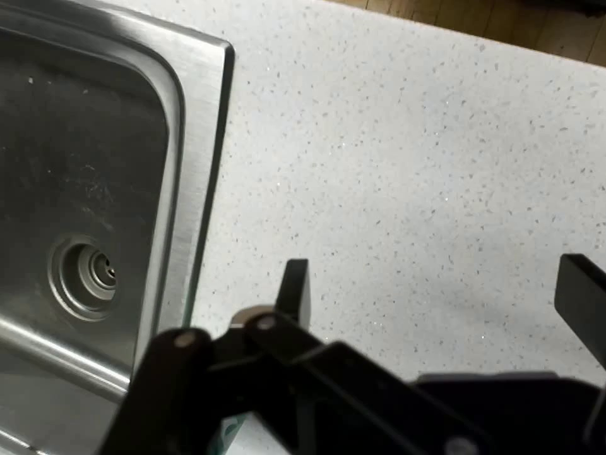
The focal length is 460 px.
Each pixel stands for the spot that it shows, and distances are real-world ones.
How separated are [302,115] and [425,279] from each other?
150 mm

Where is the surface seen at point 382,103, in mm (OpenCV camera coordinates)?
(56, -86, 319)

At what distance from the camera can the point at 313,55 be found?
32.9cm

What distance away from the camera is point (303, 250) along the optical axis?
36.0 cm

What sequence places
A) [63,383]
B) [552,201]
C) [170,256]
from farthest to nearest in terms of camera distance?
[63,383] → [170,256] → [552,201]

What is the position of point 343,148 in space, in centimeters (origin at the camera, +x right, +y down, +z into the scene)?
(2.9, -5.7, 33.4)

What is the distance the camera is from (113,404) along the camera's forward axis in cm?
57.1

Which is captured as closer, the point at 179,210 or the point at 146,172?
the point at 179,210

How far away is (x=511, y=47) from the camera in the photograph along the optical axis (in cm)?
28.7

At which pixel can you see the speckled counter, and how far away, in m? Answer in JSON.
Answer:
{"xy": [418, 165], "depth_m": 0.319}

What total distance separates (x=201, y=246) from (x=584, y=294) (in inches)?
11.94

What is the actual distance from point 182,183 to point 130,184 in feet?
0.600

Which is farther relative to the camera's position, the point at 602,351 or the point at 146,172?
the point at 146,172

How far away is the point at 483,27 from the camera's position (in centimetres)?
98.7

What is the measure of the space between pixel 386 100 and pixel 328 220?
0.318 feet

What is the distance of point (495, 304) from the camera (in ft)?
1.045

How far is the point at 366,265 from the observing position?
1.132ft

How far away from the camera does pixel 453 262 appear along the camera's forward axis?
0.323 meters
